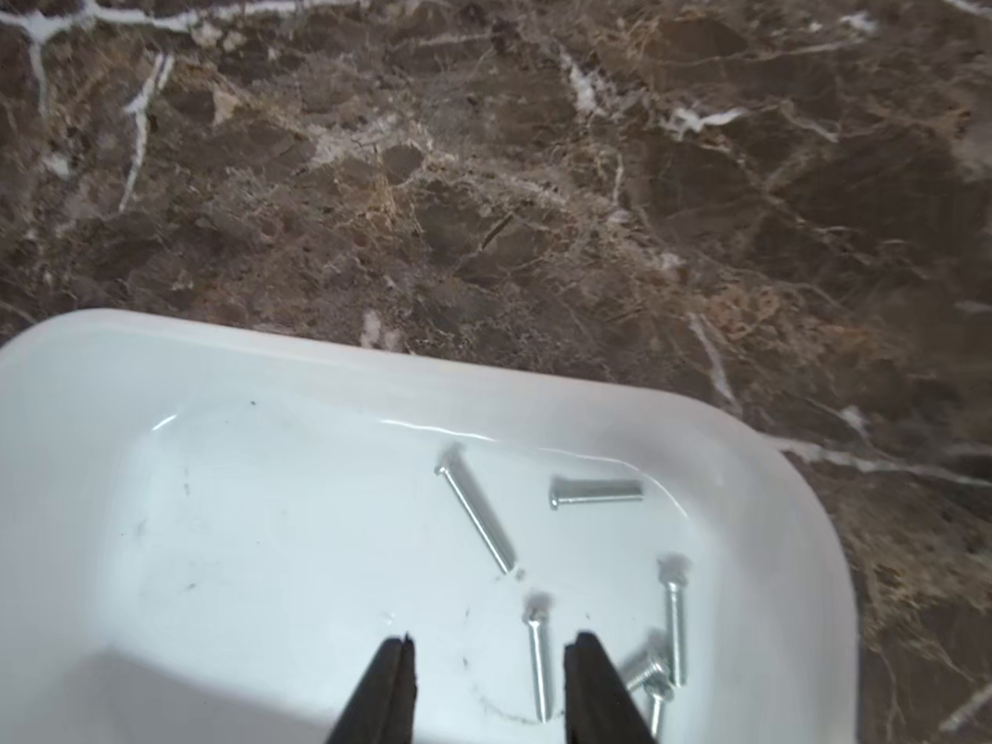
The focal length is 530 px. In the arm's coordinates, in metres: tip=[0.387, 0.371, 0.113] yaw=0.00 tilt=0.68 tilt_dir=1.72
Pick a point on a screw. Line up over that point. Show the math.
Screw: at (449, 466)
Spot straight below the gripper: (516, 578)
Gap right in the picture ≈ -0.025 m
Gap up in the picture ≈ 0.037 m
Picture right, in the arm's axes = (cos(yaw), sin(yaw)) = (cos(0.00), sin(0.00)) = (1.000, 0.000)
Picture up, in the arm's axes = (-sin(yaw), cos(yaw)) = (0.000, 1.000)
Move = gap right · picture right + gap up · picture up = -0.025 · (1.000, 0.000) + 0.037 · (0.000, 1.000) = (-0.025, 0.037) m
Goal = tip + move = (0.387, 0.371) + (-0.025, 0.037) = (0.362, 0.408) m
Length of the move = √((-0.025)² + 0.037²) = 0.045 m
Lined up to begin with (within 0.02 m)? 0.045 ≥ 0.02, so no
